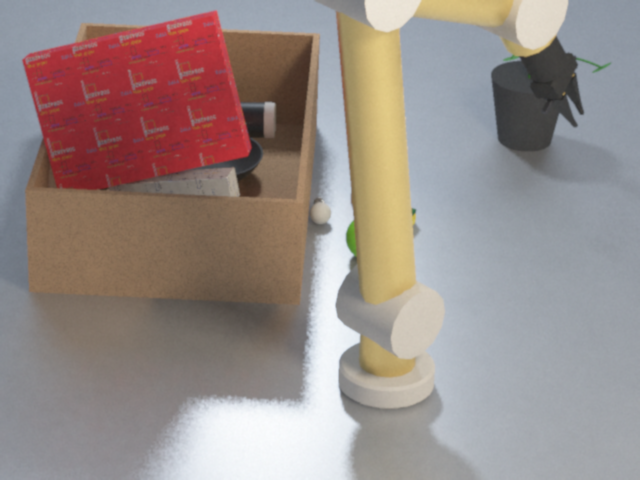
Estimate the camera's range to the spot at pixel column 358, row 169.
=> About 2.85 meters
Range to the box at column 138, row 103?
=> About 3.27 meters
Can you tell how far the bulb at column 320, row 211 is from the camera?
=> About 3.45 meters
